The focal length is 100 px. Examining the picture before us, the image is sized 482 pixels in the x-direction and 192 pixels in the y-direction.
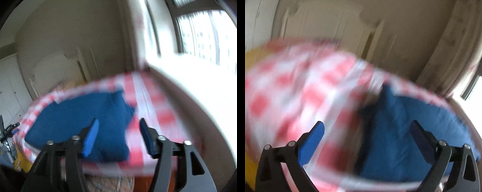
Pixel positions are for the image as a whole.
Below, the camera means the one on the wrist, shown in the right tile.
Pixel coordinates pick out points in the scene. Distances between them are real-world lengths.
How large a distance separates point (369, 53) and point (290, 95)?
1109 millimetres

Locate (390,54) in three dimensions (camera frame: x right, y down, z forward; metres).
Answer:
(0.331, -0.507, 1.166)

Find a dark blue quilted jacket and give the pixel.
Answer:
(401, 133)

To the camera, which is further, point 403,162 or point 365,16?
point 365,16

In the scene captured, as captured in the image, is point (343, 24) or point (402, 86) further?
point (343, 24)

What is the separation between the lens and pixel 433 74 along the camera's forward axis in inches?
35.71

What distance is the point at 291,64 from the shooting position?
28.3cm

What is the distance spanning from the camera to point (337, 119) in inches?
9.65

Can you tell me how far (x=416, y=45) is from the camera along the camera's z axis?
3.455 ft

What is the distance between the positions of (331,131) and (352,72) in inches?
12.44

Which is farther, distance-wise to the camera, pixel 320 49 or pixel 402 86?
pixel 402 86

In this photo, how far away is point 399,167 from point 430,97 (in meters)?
0.568

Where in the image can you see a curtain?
(459, 49)

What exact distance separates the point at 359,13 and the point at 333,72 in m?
1.016

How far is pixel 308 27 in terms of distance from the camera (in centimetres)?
100.2

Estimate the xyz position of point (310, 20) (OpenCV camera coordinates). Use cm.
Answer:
(-69.3, -96.8, 94.8)

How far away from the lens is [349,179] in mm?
142

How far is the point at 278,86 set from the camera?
0.196 m

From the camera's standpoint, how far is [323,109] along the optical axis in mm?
239
